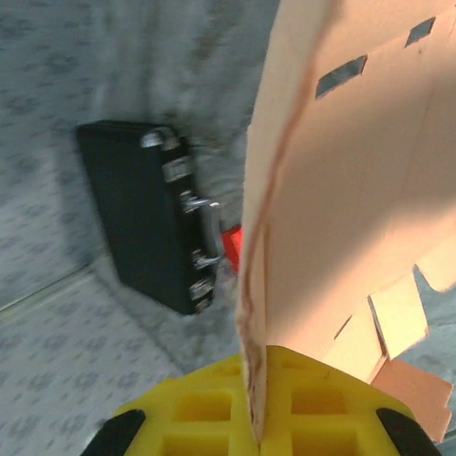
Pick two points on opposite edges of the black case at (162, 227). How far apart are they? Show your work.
Physical size: about 29.5 cm
Edge pixels: (130, 122), (189, 314)
Size in pixels = sqrt((189 - 130)^2 + (314 - 122)^2) = 201 px
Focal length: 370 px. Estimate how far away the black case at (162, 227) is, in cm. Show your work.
Distance from the camera = focal length * physical size / size in pixels = 370 * 29.5 / 201 = 54.3 cm
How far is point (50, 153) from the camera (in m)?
0.661
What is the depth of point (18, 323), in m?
0.830
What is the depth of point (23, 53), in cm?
51.7
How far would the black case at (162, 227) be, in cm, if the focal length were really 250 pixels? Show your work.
Distance from the camera = focal length * physical size / size in pixels = 250 * 29.5 / 201 = 36.7 cm
